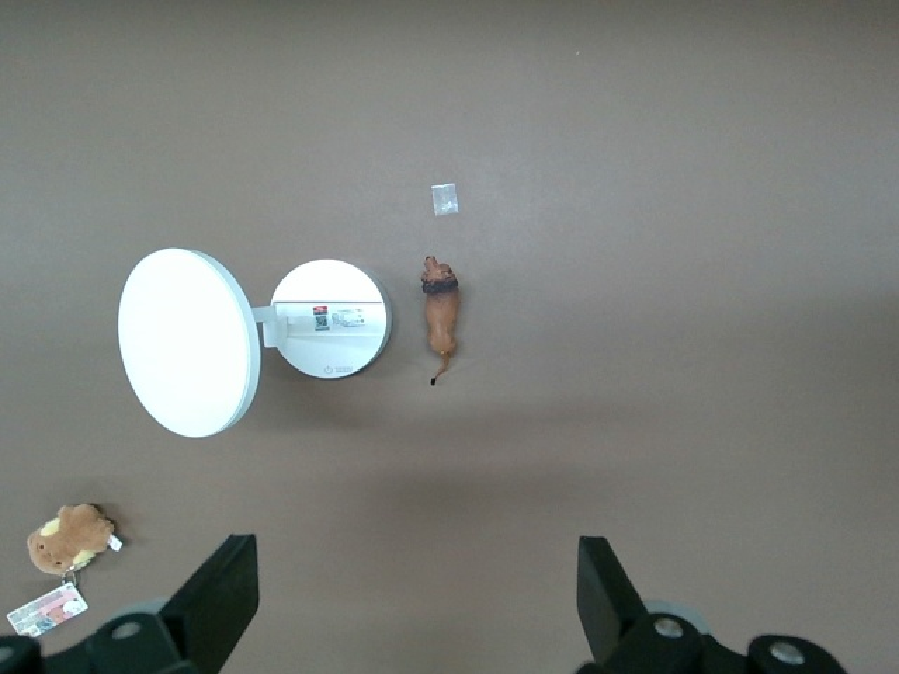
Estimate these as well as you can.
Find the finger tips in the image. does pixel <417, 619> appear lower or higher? lower
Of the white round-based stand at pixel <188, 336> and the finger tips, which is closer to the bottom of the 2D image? the finger tips
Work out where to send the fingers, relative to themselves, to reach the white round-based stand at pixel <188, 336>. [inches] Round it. 6 inches left, then 2 inches up, then 7 inches forward
